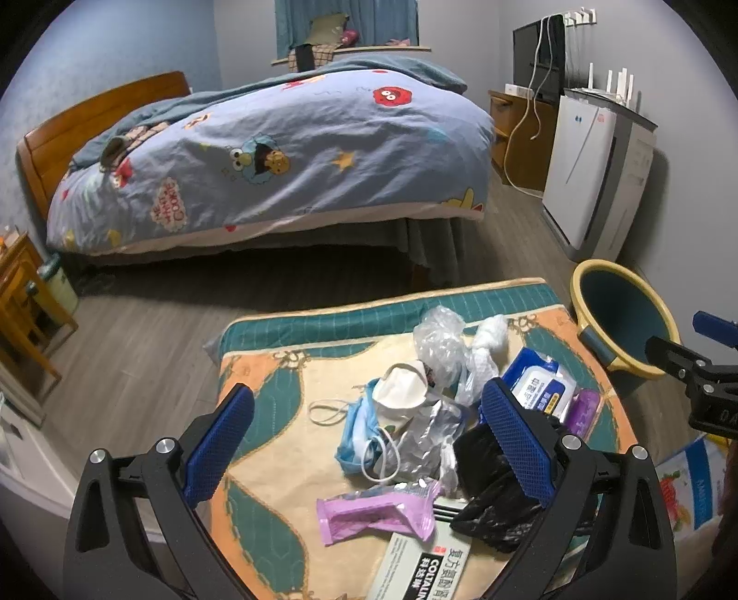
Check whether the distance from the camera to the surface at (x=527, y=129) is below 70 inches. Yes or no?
Yes
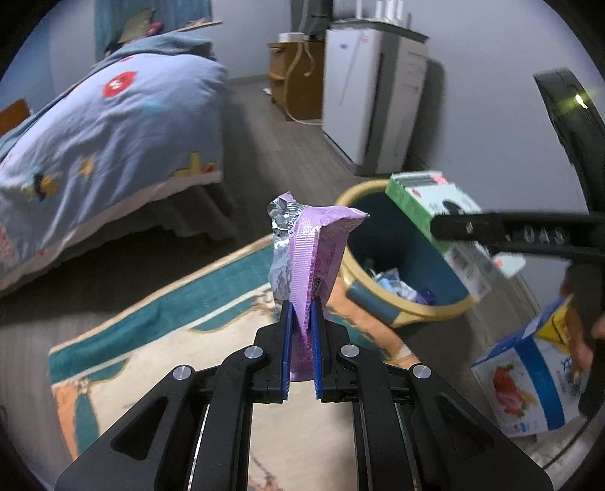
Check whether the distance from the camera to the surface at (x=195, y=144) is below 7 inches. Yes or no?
No
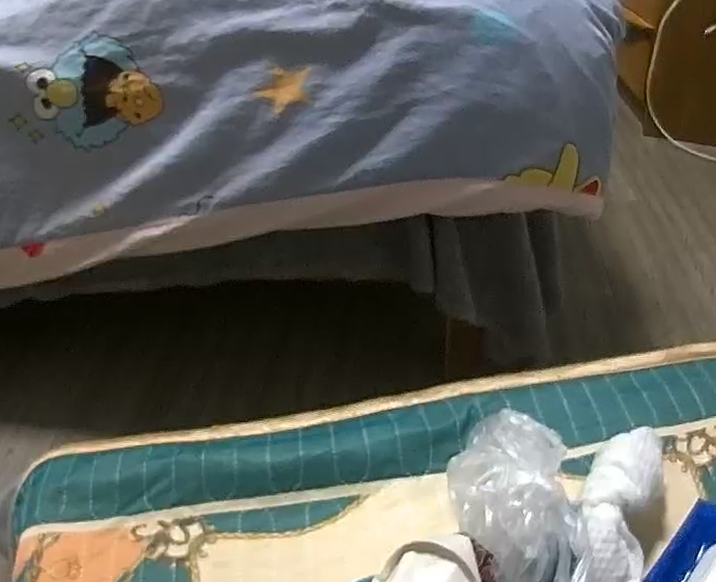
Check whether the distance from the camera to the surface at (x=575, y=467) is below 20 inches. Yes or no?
Yes
